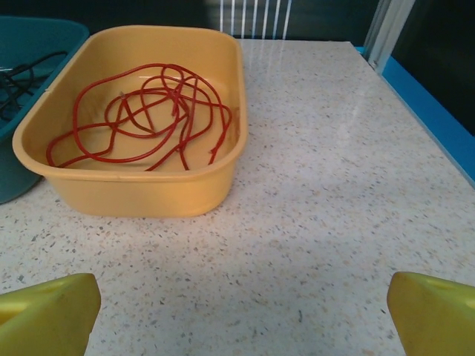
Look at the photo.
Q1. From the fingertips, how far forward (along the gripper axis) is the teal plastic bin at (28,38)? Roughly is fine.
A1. 0.32 metres or so.

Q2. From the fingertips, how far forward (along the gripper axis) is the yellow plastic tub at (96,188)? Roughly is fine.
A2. 0.10 metres or so.

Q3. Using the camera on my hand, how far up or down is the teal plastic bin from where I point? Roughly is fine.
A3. Moving 0.07 metres up aligns it.

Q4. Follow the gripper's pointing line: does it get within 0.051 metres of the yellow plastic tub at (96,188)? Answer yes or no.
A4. No

